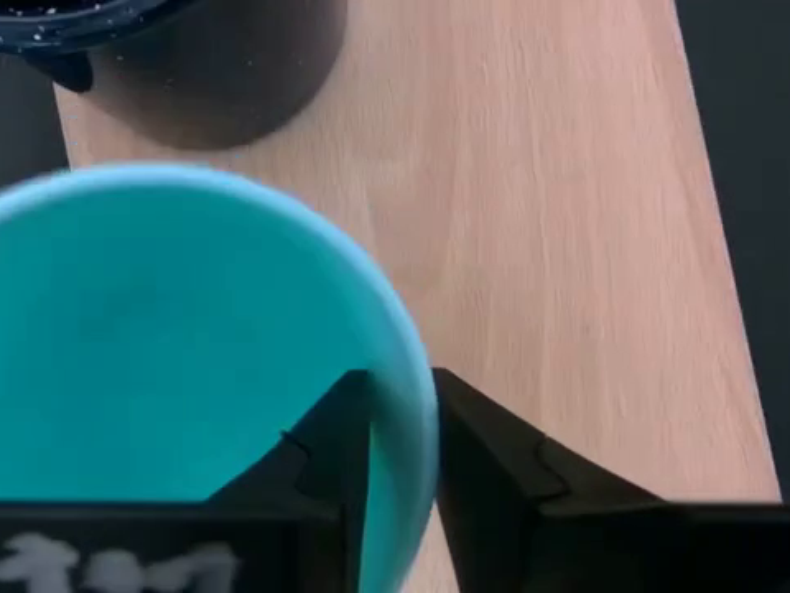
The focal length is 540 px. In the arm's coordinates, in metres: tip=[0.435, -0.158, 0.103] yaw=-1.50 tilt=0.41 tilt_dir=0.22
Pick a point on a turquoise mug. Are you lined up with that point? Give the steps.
Turquoise mug: pixel (79, 354)
Going straight down, the gripper lands at: (395, 390)
Error right in the image ≈ -0.066 m
Error up in the image ≈ 0.006 m
Image right, in the arm's axes = (cos(yaw), sin(yaw)) = (cos(-1.50), sin(-1.50)) = (0.071, -0.997)
Image up, in the arm's axes = (-sin(yaw), cos(yaw)) = (0.997, 0.071)
Move = error right × image right + error up × image up = -0.066 × (0.071, -0.997) + 0.006 × (0.997, 0.071) = (0.001, 0.066) m
Goal = tip + move = (0.435, -0.158) + (0.001, 0.066) = (0.436, -0.092) m
Distance to move = √(0.001² + 0.066²) = 0.066 m
Lined up (within 0.02 m)? 0.066 ≥ 0.02, so no
